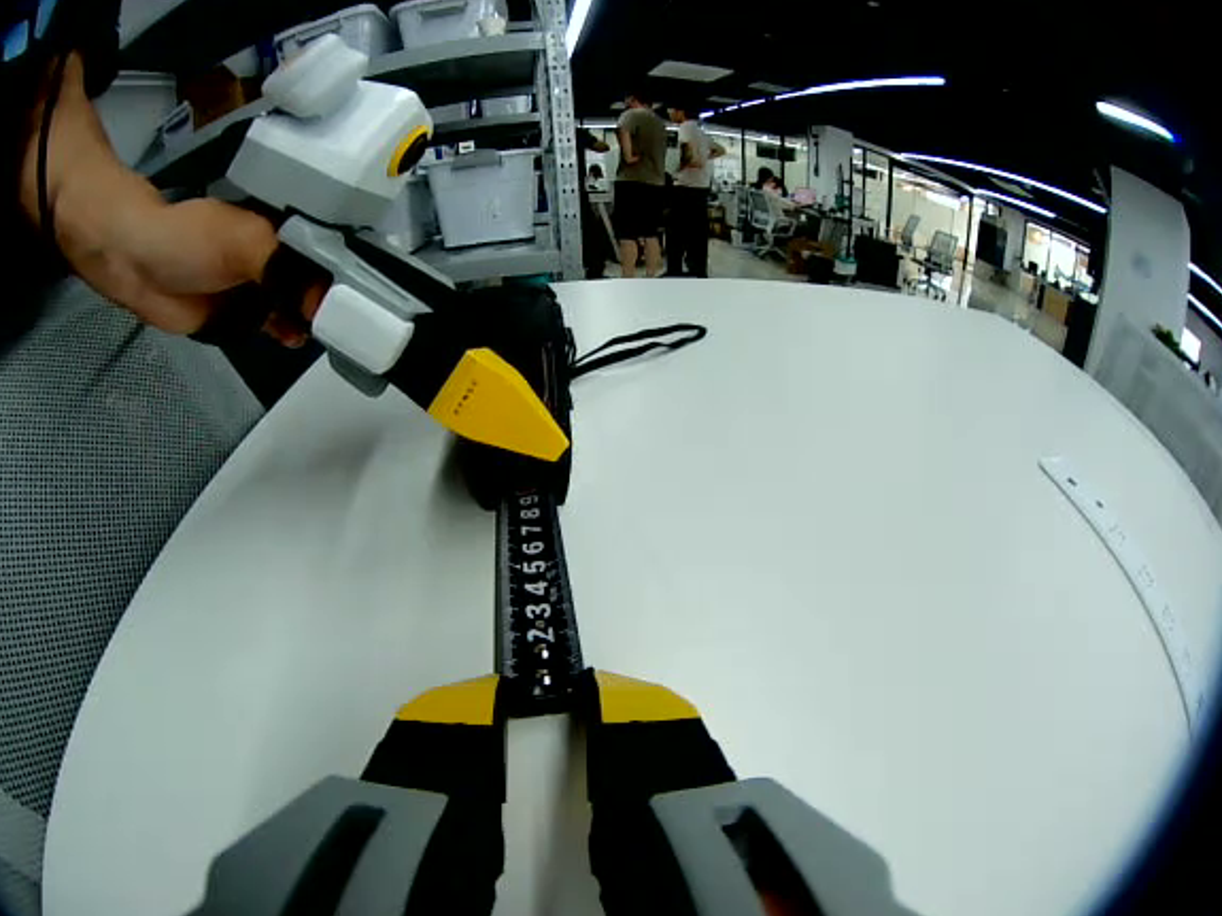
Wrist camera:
Prompt: how wide the tape measure at pixel <536, 619> is?
Response: 23 millimetres

Prompt: How much distance separates the camera from the tape measure at pixel <536, 619>?
Response: 133 millimetres

